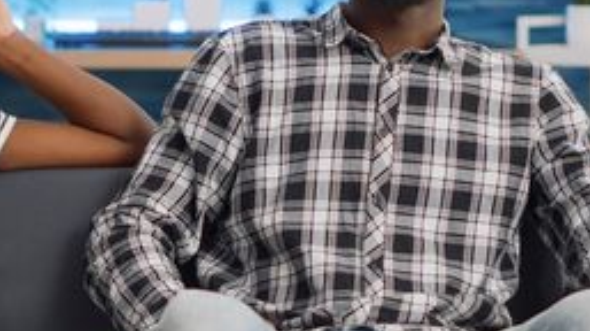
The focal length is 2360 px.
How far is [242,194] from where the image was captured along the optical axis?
305 cm

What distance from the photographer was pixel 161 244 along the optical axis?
2.98m

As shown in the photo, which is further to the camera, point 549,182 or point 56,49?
point 56,49

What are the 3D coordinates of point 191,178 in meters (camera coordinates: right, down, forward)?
(-0.13, 0.02, 3.03)

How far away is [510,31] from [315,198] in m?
3.16

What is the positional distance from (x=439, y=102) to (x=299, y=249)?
28cm

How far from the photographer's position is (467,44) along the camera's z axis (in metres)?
3.16

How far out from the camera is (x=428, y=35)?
3133 mm

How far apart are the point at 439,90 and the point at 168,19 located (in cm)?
279

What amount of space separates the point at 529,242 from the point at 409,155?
0.21m

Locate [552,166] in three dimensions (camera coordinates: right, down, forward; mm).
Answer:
(331, 1, 3072)

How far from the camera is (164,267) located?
2.90m

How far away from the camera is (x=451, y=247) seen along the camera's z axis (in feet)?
9.95

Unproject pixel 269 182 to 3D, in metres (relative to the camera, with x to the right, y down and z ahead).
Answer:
(-0.03, 0.02, 3.04)

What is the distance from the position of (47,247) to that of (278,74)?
0.38 metres

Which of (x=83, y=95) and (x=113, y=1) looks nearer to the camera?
(x=83, y=95)

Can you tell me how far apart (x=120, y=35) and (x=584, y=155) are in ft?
8.90

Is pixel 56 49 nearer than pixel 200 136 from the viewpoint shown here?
No

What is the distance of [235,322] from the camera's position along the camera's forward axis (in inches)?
105

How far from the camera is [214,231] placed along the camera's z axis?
3101 millimetres

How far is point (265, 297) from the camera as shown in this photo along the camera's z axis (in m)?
3.01
